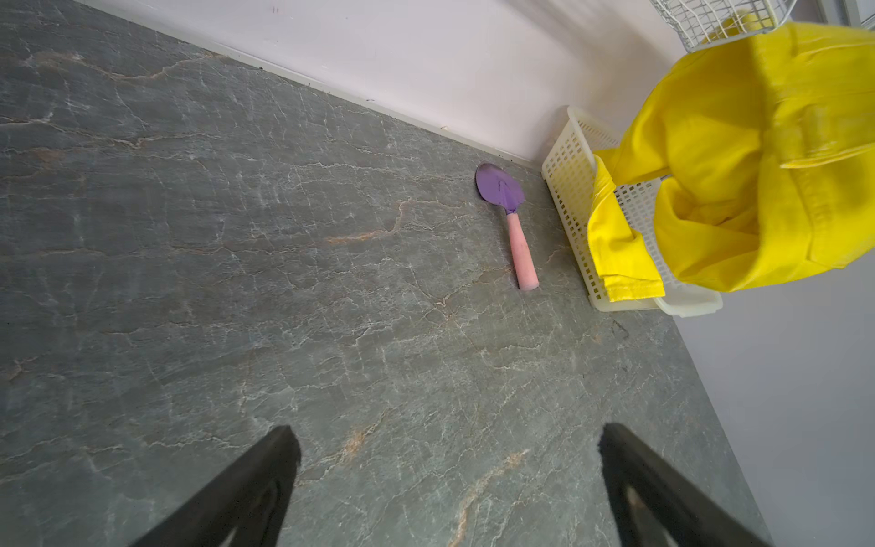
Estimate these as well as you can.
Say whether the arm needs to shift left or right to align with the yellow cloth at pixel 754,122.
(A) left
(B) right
(B) right

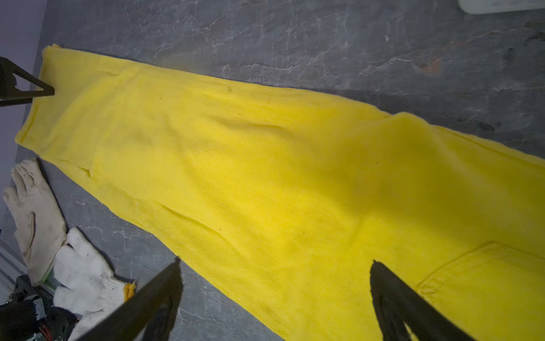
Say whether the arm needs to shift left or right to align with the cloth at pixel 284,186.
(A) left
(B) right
(B) right

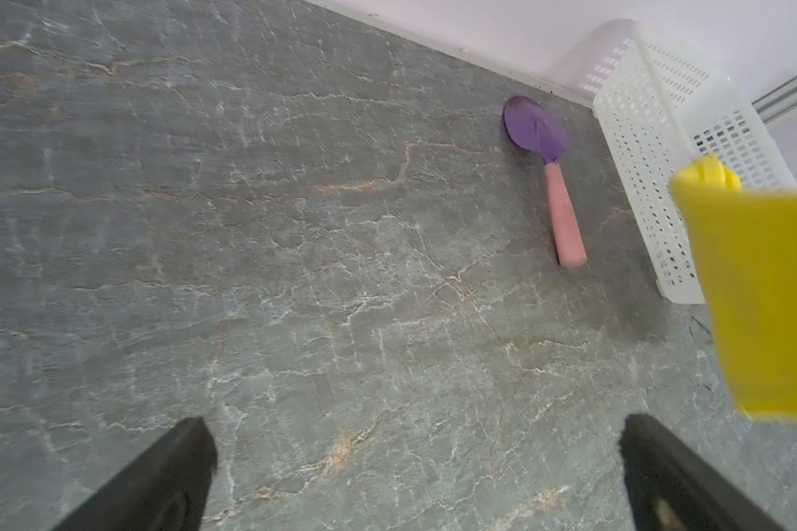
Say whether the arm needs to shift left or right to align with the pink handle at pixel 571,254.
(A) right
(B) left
(A) right

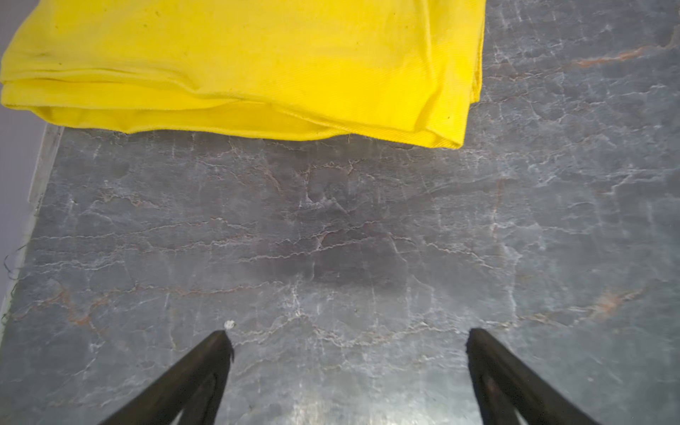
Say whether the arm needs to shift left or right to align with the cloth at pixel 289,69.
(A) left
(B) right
(A) left

